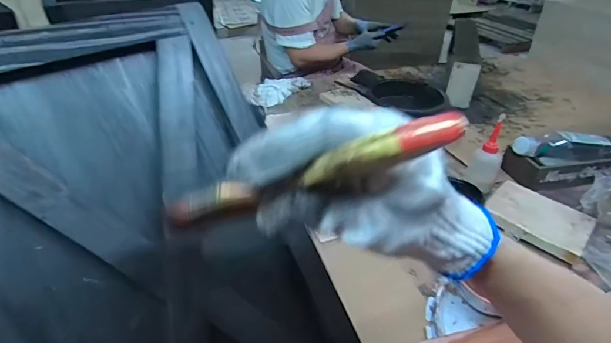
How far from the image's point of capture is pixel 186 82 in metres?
0.297

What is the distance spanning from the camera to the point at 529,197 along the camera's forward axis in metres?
0.730

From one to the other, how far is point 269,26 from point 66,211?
127.8cm

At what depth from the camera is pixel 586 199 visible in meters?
0.709

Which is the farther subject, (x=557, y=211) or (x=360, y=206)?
(x=557, y=211)

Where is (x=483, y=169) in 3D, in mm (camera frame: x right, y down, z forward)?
(362, -5, 758)

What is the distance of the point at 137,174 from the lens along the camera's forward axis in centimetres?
26.8

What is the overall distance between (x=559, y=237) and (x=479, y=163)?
0.644ft

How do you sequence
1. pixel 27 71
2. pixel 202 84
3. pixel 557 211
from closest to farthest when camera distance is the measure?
pixel 27 71 < pixel 202 84 < pixel 557 211

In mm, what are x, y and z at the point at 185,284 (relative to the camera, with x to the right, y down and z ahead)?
(-83, 78, 260)

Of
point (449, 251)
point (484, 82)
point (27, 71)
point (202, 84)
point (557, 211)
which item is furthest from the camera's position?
point (484, 82)

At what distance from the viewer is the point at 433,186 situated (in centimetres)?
18.2

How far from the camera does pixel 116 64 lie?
282 millimetres

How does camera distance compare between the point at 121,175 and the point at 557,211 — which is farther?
the point at 557,211

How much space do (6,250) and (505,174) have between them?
902 millimetres

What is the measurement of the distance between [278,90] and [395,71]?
0.469 meters

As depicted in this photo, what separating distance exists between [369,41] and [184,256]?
50.15 inches

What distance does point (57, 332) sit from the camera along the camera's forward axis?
8.79 inches

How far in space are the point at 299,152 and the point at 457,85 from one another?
105.6 centimetres

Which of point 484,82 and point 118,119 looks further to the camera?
point 484,82

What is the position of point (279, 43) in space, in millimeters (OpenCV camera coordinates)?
(-94, -479, 1403)

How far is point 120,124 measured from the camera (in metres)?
0.271

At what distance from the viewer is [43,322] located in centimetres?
22.0
